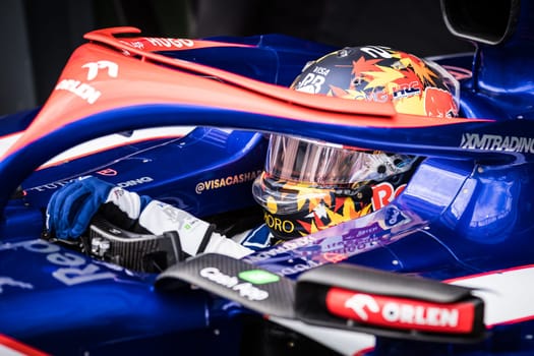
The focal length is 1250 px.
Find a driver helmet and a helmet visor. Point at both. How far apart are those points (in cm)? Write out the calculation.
Driver helmet: pixel (338, 168), depth ≈ 171.4 cm
Helmet visor: pixel (329, 163), depth ≈ 171.3 cm
Difference in the image plane ≈ 1.4 cm
Depth difference = 171.4 − 171.3 = 0.1 cm
Straight-line distance = √(difference in the image plane² + depth difference²) = √(1.4² + 0.1²) = 1.4 cm
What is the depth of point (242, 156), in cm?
190.5
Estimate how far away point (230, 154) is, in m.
1.912
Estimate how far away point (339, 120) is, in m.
1.438
